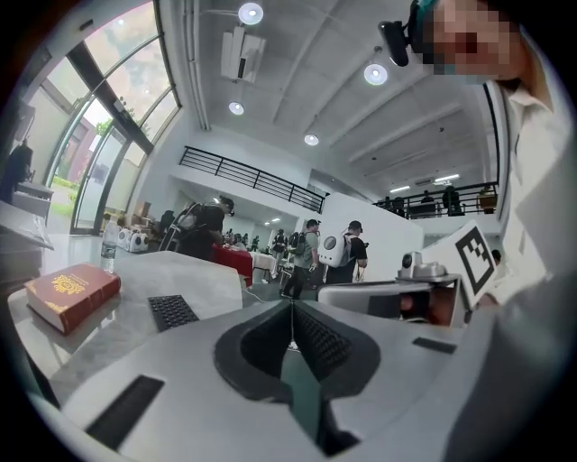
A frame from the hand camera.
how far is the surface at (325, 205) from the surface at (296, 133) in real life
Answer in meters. 3.851m
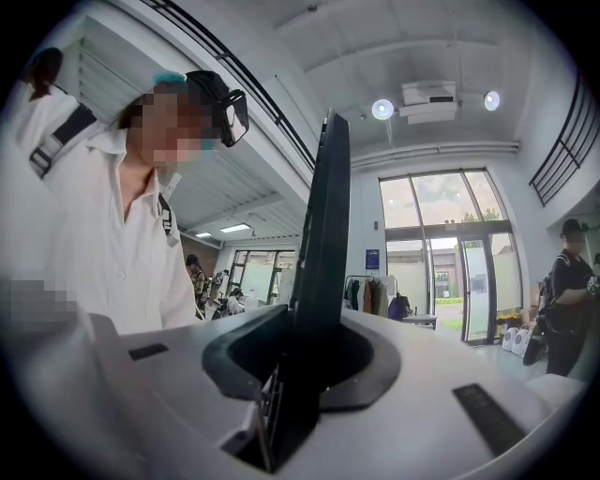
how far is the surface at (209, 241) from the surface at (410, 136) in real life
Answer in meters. 8.837m
